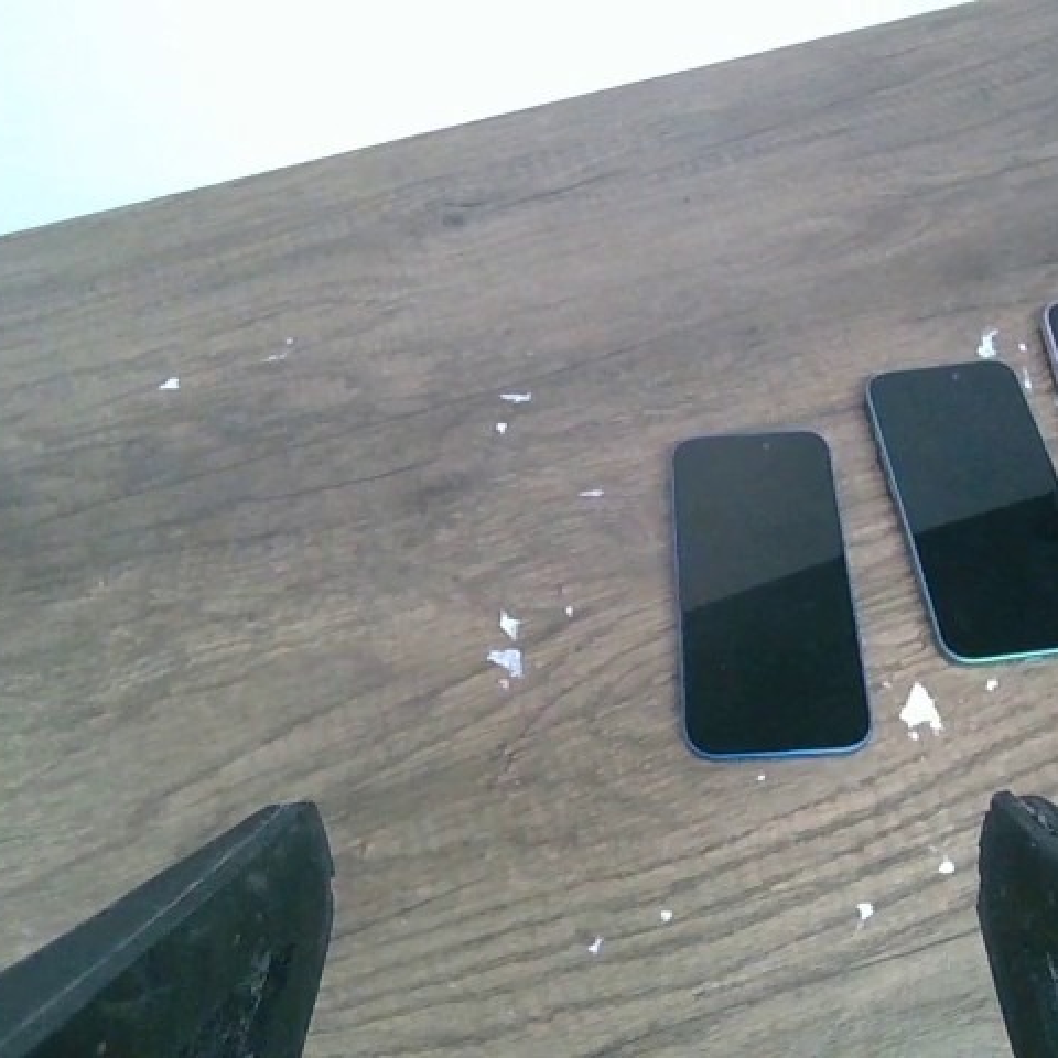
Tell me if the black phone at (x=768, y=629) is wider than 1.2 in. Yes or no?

Yes

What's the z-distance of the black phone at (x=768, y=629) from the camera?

13.6 in, roughly.

